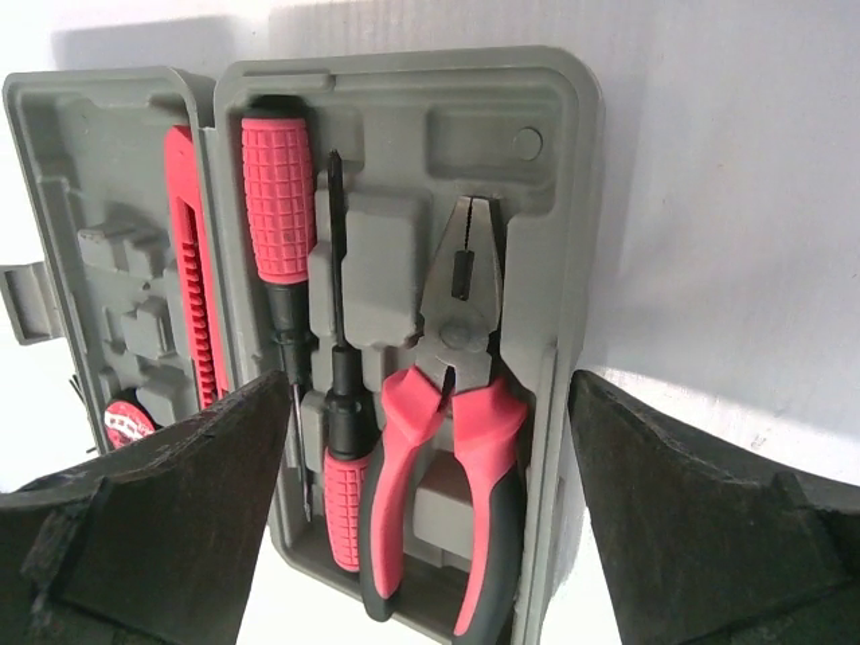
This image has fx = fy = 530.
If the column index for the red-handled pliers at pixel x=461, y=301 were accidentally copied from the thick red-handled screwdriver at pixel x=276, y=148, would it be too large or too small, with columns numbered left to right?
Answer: too small
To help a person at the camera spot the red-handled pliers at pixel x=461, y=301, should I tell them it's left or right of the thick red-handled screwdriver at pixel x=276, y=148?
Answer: right
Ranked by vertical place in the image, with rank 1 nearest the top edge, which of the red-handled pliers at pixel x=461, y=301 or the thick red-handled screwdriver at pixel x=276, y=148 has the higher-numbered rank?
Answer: the red-handled pliers
